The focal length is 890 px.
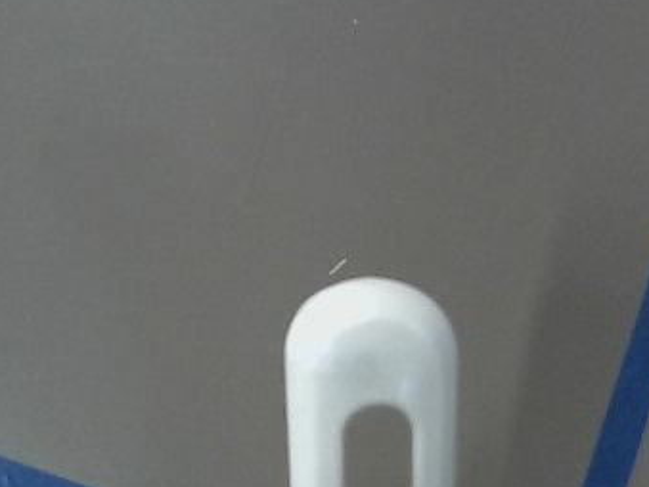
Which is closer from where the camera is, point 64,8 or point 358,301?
point 358,301

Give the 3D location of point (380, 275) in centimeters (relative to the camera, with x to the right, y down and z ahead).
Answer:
(1.3, 0.8, 21.3)

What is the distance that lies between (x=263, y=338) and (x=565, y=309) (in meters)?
0.07

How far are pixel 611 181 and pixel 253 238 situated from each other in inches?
3.41

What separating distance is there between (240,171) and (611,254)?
91 mm

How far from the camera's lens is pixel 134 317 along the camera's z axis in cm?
21.1

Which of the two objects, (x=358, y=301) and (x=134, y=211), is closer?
(x=358, y=301)

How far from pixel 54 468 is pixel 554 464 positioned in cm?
11.8

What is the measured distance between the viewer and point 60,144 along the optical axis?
0.22m

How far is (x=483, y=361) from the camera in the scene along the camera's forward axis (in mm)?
210

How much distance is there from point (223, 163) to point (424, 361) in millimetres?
98

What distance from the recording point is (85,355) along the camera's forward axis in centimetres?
21.0

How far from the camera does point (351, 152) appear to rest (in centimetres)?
21.7

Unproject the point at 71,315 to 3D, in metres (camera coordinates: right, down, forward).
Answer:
(-0.061, 0.017, 0.211)

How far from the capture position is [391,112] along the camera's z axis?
0.22m

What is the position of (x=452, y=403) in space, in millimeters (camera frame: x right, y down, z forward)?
(20, 25, 140)

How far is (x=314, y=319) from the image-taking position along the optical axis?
137 mm

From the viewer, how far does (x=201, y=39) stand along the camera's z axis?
8.67 inches

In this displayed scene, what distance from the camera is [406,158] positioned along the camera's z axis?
0.711 ft

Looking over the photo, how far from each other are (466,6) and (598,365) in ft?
0.30
